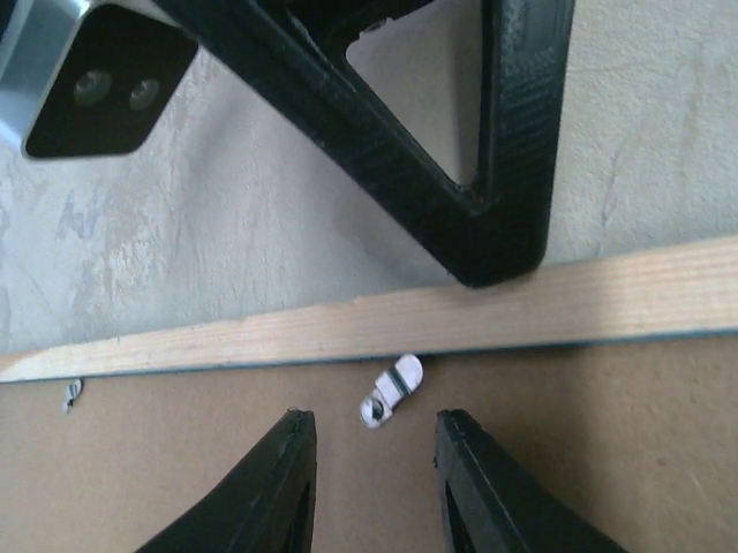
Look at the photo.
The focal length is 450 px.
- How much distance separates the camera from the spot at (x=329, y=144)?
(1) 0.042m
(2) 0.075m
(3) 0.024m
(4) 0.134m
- (2)
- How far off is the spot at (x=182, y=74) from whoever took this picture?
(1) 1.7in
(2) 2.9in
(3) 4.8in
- (3)
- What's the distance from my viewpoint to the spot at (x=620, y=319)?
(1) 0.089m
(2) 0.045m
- (1)
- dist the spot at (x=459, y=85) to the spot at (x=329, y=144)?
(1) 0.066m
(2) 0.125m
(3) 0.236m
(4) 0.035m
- (1)
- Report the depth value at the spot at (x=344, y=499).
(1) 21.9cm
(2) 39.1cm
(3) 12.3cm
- (3)
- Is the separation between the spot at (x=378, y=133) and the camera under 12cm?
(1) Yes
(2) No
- (1)
